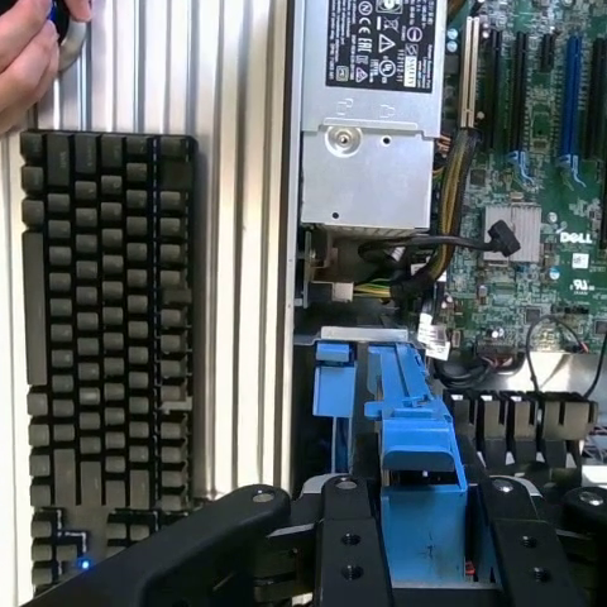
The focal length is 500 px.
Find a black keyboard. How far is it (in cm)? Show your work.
Position in the image: (109, 196)
Edge pixels: (27, 361), (191, 361)
Size in pixels = 191 - 27 = 164 px
Real size ~ 12.0 cm
Distance from the camera = focal length * real size / size in pixels = 500 * 12.0 / 164 = 36.6 cm
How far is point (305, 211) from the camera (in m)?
0.24
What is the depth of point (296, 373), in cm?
26.4
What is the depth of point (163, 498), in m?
0.38
